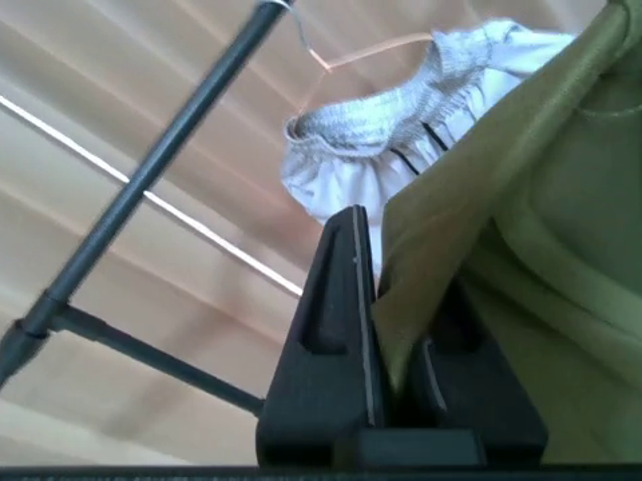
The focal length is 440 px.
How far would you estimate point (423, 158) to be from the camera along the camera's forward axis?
484 mm

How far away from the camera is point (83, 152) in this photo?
2.131ft

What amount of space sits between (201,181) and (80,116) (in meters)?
0.190

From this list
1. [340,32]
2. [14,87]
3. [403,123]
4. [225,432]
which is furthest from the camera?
[225,432]

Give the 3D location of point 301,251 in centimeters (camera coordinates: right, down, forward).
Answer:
(-3.6, 2.2, 82.7)

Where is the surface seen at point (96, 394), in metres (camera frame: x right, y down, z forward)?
(-0.396, 0.274, 0.788)

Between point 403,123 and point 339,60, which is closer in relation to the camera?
point 403,123

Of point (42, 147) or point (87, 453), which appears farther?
point (87, 453)

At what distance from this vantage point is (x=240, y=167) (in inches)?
30.04

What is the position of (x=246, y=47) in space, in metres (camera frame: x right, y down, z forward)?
(-0.068, -0.179, 0.408)

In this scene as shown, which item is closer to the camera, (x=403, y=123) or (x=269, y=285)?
(x=403, y=123)

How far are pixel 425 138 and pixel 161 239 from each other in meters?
0.475

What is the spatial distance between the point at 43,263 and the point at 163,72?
341mm

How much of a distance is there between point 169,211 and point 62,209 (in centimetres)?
15.2

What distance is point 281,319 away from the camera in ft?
2.873

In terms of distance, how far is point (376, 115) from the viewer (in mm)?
493

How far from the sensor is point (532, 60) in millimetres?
357

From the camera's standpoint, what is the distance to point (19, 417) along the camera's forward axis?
29.07 inches

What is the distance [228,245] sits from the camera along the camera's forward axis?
0.756 metres

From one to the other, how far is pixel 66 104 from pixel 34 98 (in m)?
0.038

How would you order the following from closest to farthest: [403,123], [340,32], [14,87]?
1. [403,123]
2. [14,87]
3. [340,32]

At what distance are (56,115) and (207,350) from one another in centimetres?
46.8

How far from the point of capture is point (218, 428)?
0.920 metres
